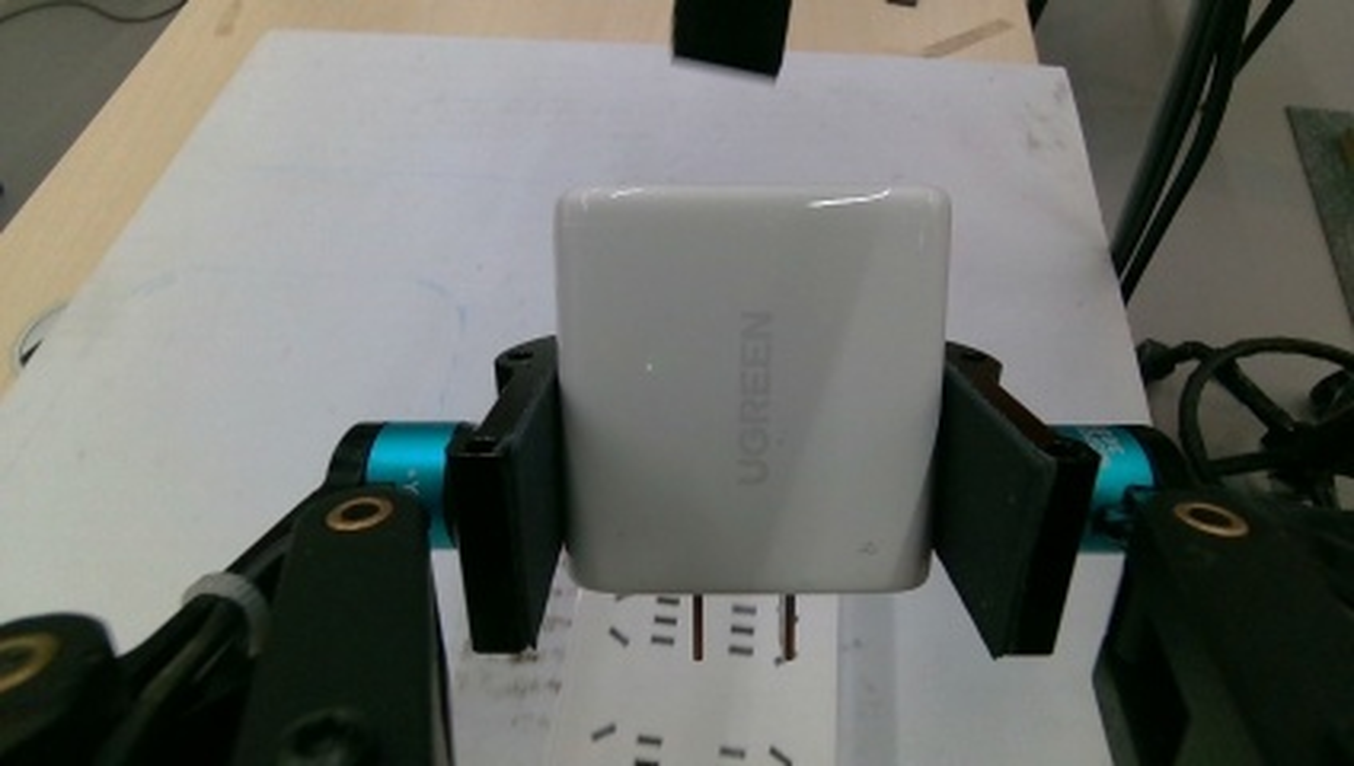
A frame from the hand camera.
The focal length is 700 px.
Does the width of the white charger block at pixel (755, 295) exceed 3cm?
Yes
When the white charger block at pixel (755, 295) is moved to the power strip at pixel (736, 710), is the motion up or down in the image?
Down
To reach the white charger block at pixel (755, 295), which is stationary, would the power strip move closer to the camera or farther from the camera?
Closer
